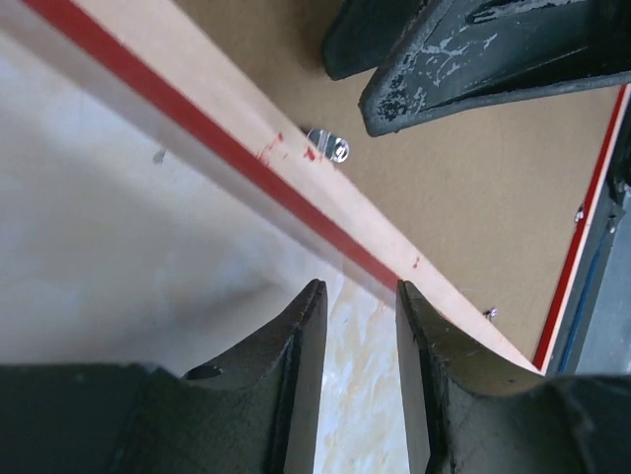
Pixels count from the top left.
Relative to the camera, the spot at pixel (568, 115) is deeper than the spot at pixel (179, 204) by 8.1in.
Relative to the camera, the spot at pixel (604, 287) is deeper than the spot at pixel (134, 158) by 15.8in.
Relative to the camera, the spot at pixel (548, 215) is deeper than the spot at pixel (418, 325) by 9.2in.
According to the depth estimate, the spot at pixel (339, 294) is 7.2in from the camera.
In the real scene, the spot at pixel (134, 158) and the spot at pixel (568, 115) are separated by 13.7in, point to point.
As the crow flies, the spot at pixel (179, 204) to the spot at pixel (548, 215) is 12.2in.
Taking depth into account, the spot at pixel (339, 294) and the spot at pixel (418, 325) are 3.3in apart.
